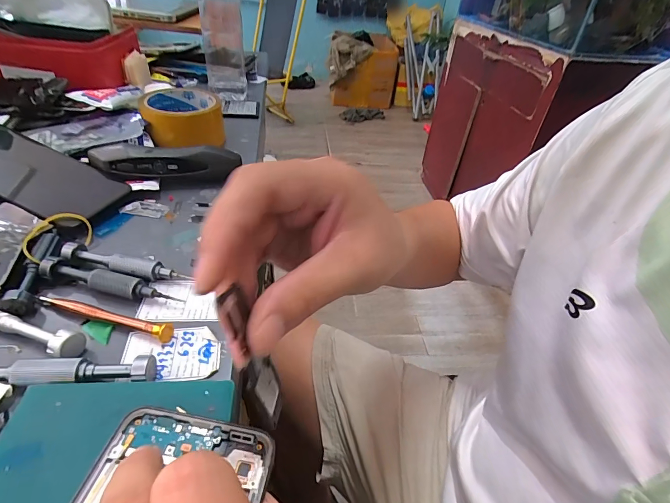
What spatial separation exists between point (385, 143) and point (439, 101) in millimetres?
617

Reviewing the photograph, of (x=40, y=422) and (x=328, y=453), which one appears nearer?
(x=40, y=422)

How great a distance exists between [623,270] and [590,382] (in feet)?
0.25

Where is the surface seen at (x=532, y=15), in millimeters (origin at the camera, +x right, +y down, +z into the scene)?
(572, -681, 1043)

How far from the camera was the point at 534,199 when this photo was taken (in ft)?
1.02

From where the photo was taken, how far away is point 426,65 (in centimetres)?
235.3

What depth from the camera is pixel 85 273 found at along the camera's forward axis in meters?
0.26

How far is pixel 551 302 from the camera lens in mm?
283

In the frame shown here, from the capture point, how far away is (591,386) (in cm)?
23.9

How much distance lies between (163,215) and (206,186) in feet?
0.20

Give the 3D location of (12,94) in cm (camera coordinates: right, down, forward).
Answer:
(-37.5, -18.2, 41.9)

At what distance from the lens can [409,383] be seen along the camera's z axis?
1.590ft

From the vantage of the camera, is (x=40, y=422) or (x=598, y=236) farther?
(x=598, y=236)

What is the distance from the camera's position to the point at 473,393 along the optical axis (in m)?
0.46

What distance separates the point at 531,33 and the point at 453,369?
1019 mm

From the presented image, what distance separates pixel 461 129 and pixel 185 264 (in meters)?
1.72

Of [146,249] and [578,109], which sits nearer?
[146,249]

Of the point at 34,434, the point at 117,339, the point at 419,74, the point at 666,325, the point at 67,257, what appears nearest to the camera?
the point at 34,434

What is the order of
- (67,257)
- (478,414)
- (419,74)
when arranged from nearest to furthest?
1. (67,257)
2. (478,414)
3. (419,74)

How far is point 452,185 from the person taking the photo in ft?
4.73

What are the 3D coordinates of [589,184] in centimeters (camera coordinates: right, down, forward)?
(18.5, -4.8, 26.1)

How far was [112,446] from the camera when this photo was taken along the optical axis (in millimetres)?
170

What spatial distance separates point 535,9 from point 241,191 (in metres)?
1.27
